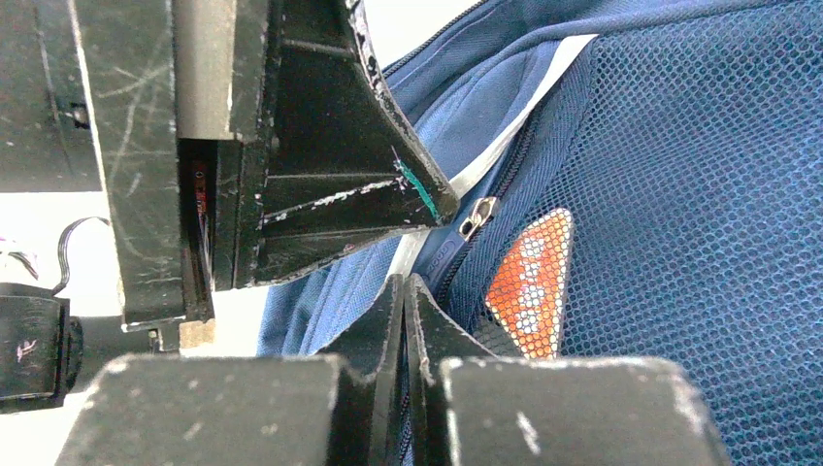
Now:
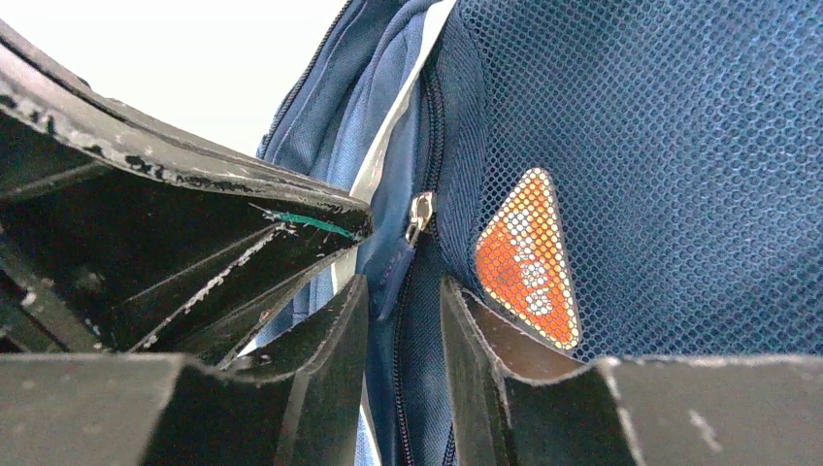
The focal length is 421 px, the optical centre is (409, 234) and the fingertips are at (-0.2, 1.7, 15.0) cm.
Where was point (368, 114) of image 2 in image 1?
[459, 110]
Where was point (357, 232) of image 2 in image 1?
[441, 217]
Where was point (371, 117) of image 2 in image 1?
[461, 114]
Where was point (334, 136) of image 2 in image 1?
[416, 118]
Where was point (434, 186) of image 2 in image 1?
[500, 194]
